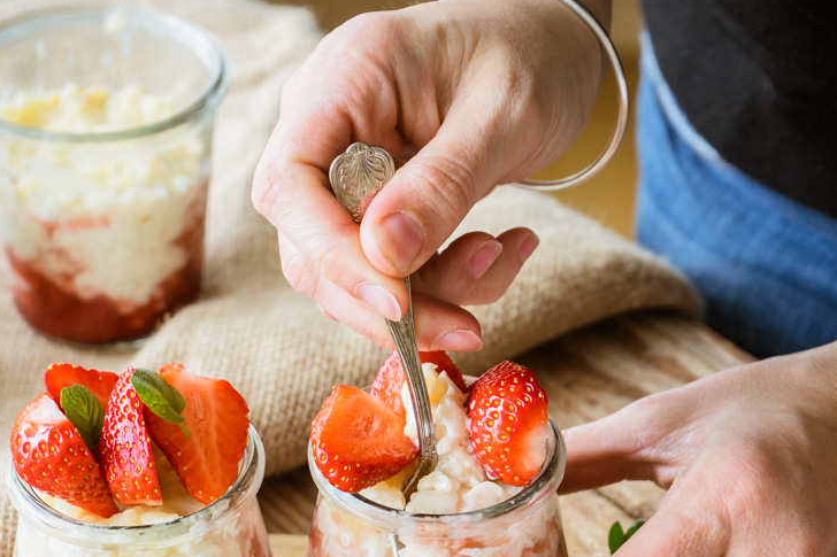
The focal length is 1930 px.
The silver spoon at [355, 199] lies at roughly 492 mm from the camera.
Looking at the stemless glass jar at [94, 163] and the gold bangle bracelet at [601, 40], the one further back is the stemless glass jar.
The width of the red strawberry slice on pudding at [202, 432] is 24 mm.
The overall length of the red strawberry slice on pudding at [202, 432] works out to 36 mm.
The red strawberry slice on pudding at [202, 432] sits 489 mm from the camera.
